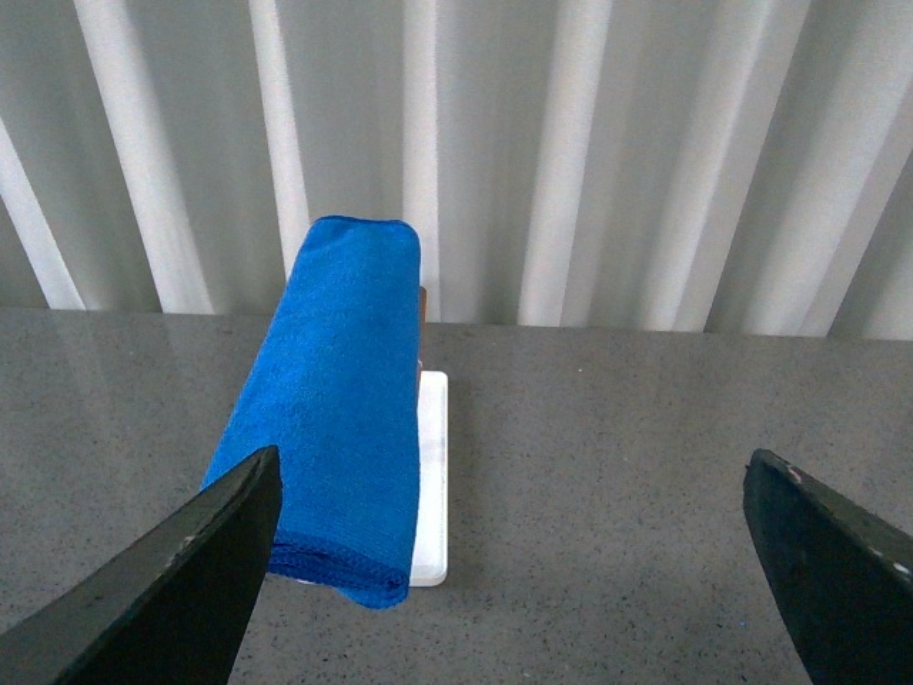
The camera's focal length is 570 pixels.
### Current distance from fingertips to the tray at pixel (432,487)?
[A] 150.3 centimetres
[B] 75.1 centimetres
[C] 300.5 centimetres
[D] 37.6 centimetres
[D] 37.6 centimetres

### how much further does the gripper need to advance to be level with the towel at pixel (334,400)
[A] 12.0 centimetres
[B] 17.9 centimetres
[B] 17.9 centimetres

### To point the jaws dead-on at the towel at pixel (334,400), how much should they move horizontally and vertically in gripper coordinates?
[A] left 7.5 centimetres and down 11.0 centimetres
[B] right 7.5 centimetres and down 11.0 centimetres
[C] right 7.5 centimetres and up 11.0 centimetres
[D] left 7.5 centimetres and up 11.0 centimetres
[A] left 7.5 centimetres and down 11.0 centimetres

